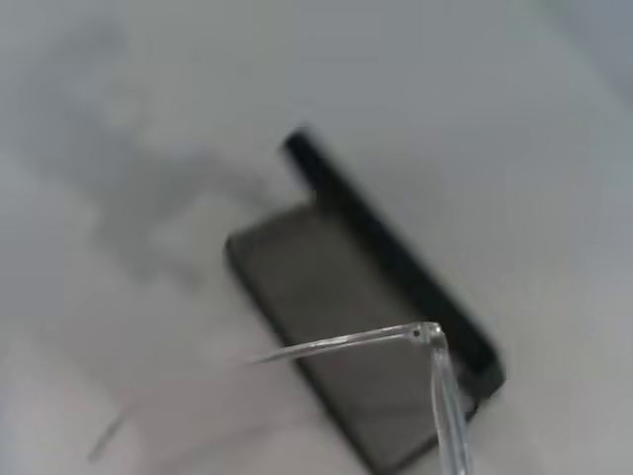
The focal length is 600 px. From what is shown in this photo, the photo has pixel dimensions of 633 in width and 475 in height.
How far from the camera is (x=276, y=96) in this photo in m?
0.436

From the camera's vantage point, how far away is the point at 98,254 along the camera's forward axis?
1.157 ft

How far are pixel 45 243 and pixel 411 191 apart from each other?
0.230m

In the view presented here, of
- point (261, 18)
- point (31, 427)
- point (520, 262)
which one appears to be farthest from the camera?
point (261, 18)

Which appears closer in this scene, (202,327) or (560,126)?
(202,327)

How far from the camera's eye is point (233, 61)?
1.492 feet

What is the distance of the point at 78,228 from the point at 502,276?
0.852ft

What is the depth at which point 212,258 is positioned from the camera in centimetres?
35.7

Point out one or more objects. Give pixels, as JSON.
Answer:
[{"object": "case", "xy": [346, 296]}, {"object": "glasses", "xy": [428, 334]}]

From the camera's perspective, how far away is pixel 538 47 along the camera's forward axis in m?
0.505

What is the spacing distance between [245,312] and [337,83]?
0.201 metres

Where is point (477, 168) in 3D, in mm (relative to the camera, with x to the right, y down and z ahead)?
(108, -49, 421)

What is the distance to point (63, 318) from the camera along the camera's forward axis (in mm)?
329

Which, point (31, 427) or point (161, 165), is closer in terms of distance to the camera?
point (31, 427)

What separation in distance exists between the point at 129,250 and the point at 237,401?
0.372ft

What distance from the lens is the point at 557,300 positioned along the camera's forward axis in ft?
1.204

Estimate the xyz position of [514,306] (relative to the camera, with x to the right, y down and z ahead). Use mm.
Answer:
(115, 40, 361)

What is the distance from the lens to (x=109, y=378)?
312 millimetres
